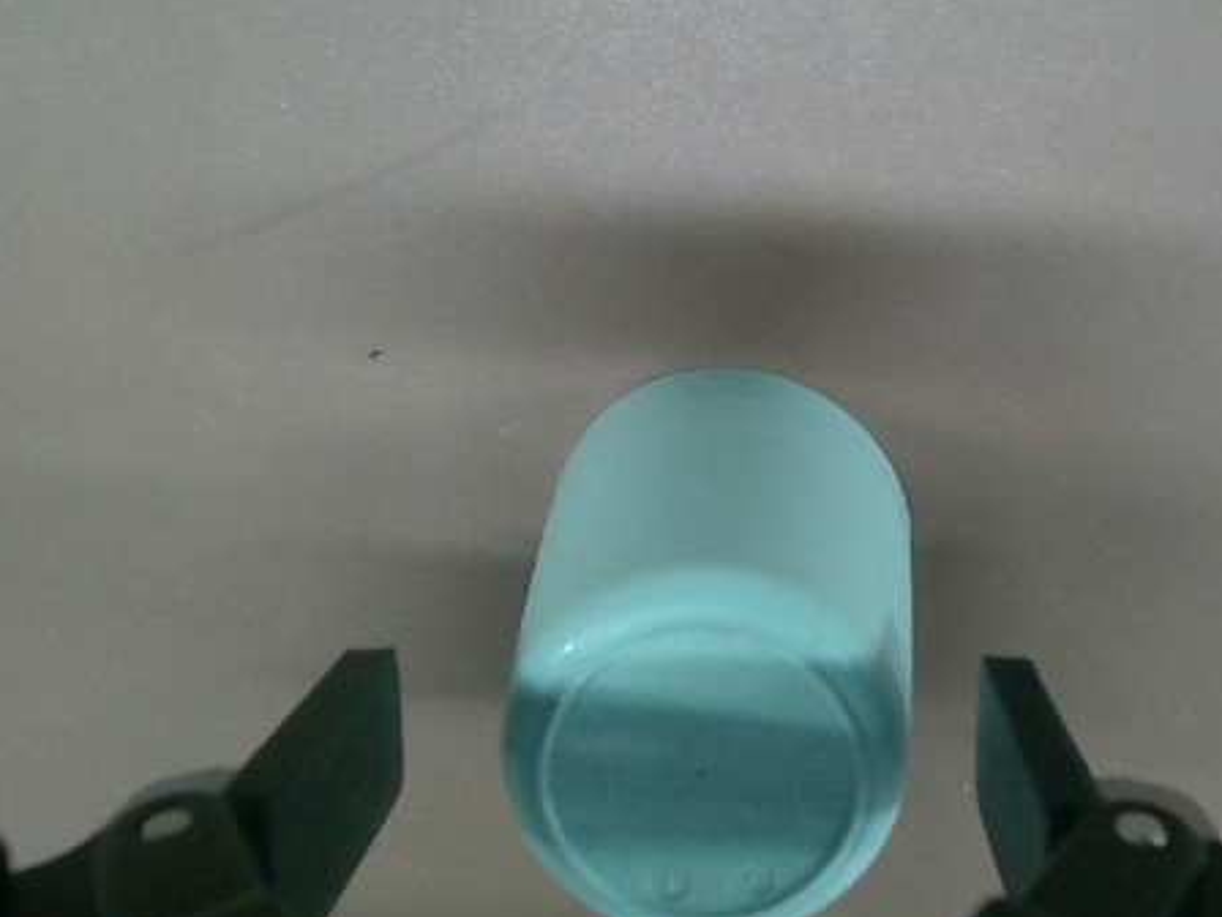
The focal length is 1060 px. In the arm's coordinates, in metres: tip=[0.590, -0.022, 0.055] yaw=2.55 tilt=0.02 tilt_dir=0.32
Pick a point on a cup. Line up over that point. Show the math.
Cup: pixel (710, 702)
Going straight down, the gripper lands at: (698, 688)
Gap right in the picture ≈ 0.003 m
Gap up in the picture ≈ 0.010 m
Picture right, in the arm's axes = (cos(yaw), sin(yaw)) = (cos(2.55), sin(2.55)) = (-0.830, 0.558)
Picture up, in the arm's axes = (-sin(yaw), cos(yaw)) = (-0.558, -0.830)
Move = gap right × picture right + gap up × picture up = 0.003 × (-0.830, 0.558) + 0.010 × (-0.558, -0.830) = (-0.008, -0.007) m
Goal = tip + move = (0.590, -0.022) + (-0.008, -0.007) = (0.582, -0.029) m
Length of the move = √((-0.008)² + (-0.007)²) = 0.011 m
Lined up to begin with (within 0.02 m)? 0.011 < 0.02, so yes
